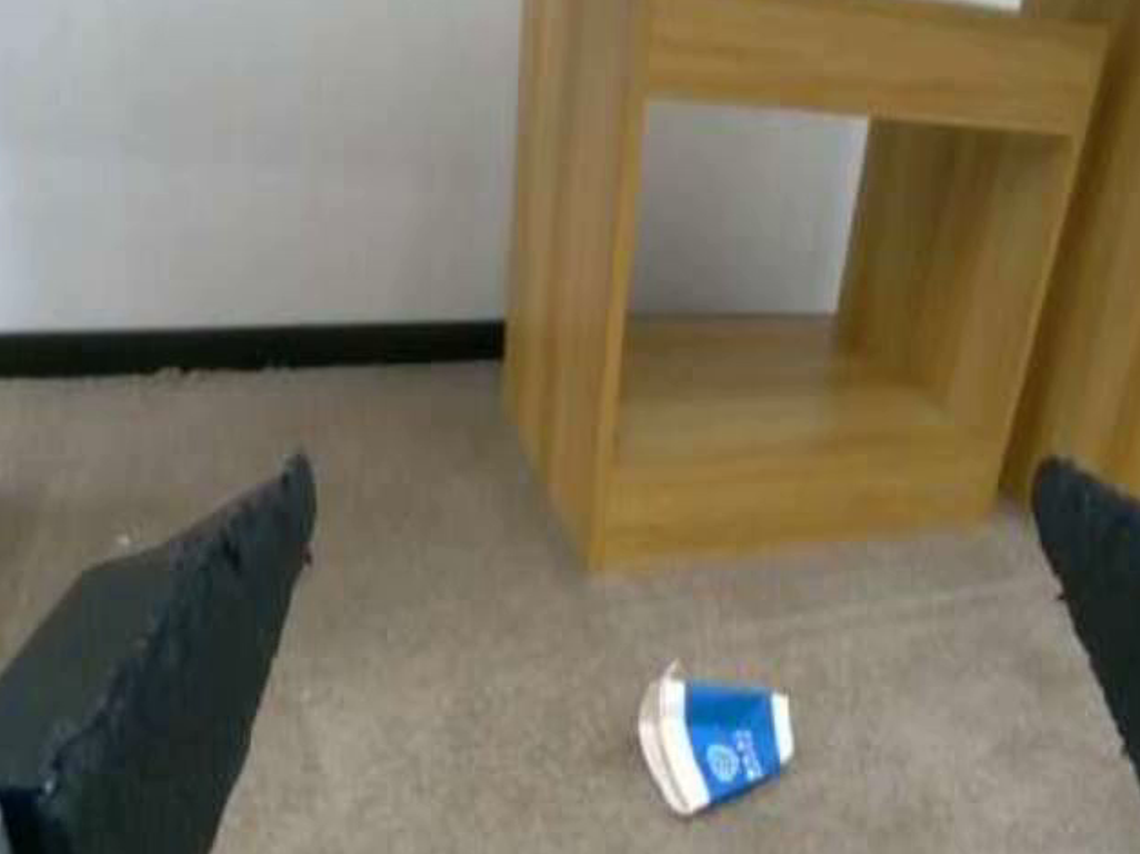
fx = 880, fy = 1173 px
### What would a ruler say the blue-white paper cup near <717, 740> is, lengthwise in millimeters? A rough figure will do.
126 millimetres

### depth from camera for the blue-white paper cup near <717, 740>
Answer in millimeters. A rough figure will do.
727 millimetres

